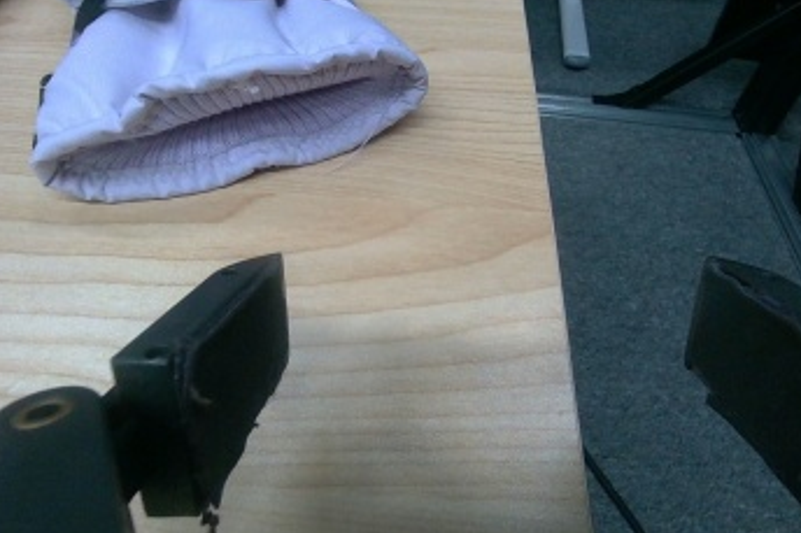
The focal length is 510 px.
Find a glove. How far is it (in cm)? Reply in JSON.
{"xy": [213, 84], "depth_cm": 13.8}
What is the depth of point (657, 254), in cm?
94.6
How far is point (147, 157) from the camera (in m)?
0.148
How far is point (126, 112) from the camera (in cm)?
13.6
